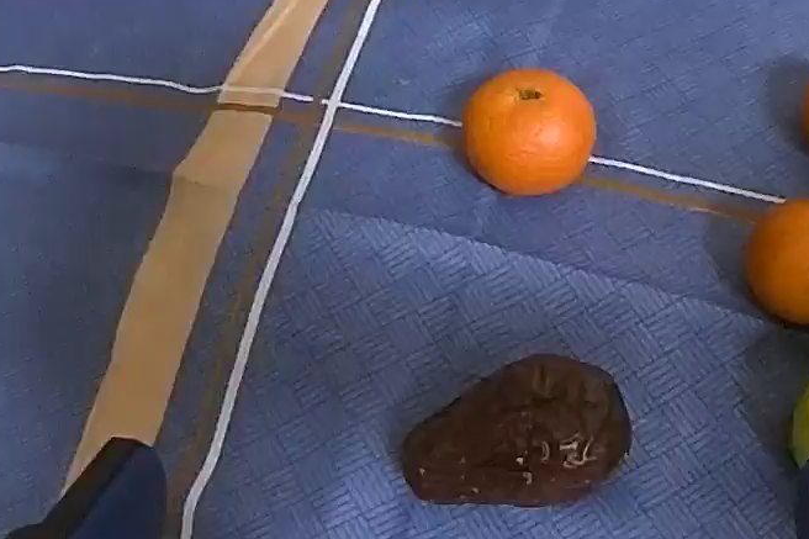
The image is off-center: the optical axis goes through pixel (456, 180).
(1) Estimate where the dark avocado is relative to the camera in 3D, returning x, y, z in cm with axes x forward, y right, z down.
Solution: (16.6, 1.0, 4.7)
